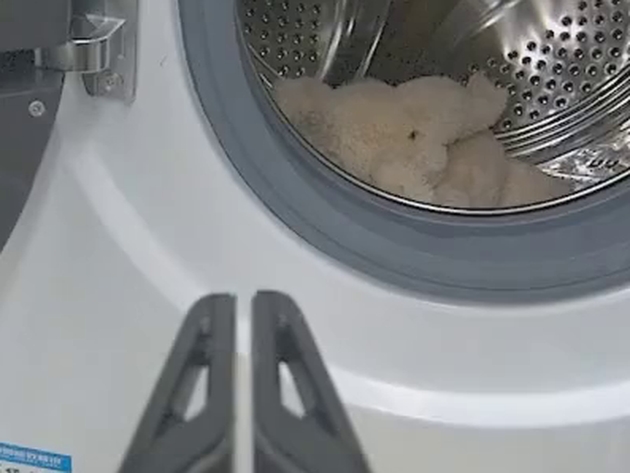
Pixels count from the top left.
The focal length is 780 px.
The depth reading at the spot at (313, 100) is 24.1 inches.
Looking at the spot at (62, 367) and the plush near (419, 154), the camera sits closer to the spot at (62, 367).
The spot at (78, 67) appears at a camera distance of 14.4 inches.
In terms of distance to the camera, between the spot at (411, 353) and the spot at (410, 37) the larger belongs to the spot at (410, 37).
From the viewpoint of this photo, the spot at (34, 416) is 20.0 inches away.
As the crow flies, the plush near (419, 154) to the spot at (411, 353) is 6.8 inches.
